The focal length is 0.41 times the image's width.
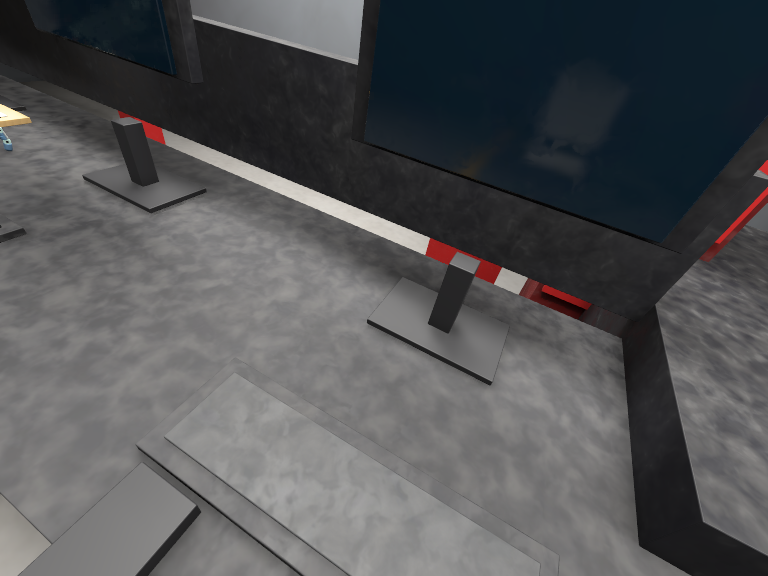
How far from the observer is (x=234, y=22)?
2442 millimetres

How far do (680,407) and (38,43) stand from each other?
221.6cm

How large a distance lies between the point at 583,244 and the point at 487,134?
1.346 feet

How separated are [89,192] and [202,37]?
1.739ft

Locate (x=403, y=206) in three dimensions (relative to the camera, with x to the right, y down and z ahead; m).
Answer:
(0.053, -0.221, 0.906)

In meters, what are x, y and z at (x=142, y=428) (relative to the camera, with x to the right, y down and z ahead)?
(-0.359, 0.209, 0.496)

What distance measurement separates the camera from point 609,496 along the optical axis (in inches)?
20.89

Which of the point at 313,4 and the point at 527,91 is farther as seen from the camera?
the point at 313,4

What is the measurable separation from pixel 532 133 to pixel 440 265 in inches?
19.60

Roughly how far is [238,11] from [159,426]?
2972 mm

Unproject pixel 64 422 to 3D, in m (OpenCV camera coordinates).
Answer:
(-0.464, 0.195, 0.486)

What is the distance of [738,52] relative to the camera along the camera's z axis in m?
0.34

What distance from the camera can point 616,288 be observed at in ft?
2.50

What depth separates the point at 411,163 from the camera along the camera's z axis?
831mm

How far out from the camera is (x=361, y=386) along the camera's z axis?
608 mm

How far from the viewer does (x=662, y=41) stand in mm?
363

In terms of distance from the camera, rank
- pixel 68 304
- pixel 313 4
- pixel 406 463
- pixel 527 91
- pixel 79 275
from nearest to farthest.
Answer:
pixel 527 91
pixel 406 463
pixel 68 304
pixel 79 275
pixel 313 4

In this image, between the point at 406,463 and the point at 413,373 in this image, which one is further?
the point at 413,373

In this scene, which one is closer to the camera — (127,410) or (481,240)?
(127,410)

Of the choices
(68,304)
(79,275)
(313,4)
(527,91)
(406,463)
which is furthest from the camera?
(313,4)

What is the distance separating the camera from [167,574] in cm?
38.4

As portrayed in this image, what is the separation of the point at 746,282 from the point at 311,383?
3.779ft

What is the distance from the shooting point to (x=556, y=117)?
441 mm
